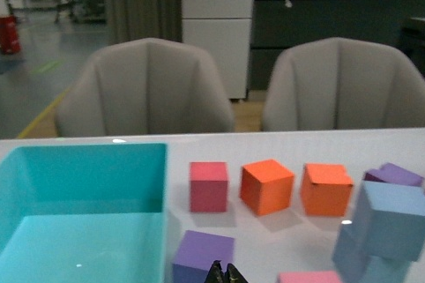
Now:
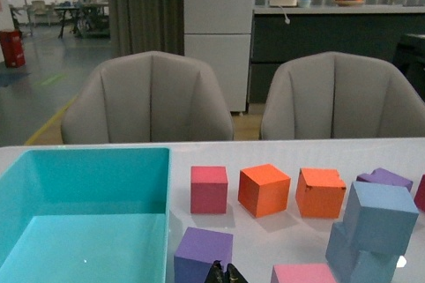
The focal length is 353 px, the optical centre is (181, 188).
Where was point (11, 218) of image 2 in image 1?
[0, 220]
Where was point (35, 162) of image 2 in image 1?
[26, 159]
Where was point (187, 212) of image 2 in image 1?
[185, 210]
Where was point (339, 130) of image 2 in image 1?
[343, 119]
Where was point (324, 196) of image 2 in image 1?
[331, 193]
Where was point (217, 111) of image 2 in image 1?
[216, 100]
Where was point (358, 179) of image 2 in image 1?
[367, 176]
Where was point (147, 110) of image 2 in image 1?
[144, 100]
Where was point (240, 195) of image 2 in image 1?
[241, 192]
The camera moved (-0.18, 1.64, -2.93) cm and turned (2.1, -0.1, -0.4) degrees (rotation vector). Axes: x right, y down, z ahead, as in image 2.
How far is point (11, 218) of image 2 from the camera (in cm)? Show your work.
In image 1: (0, 220)
Lens distortion: small
With the camera's turn undone = (0, 220) rotated by (-2.1, 0.1, 0.4) degrees = (0, 232)
Parallax in y = 232 − 218 = 14 px
Pixels from centre = 232 − 188 = 44 px
Depth = (focal length × move down − pixels from centre × move ahead) / parallax = (353 × 1.64 − 44 × (-2.93)) / 14 = (578.92 − (-128.92)) / 14 = 707.84 / 14 = 50.6 cm
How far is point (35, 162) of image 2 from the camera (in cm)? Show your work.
In image 1: (26, 159)
Lens distortion: small
With the camera's turn undone = (26, 159) rotated by (-2.1, 0.1, 0.4) degrees = (27, 171)
Parallax in y = 171 − 162 = 9 px, too small to triangulate
Estimated depth ≈ 57.7 cm
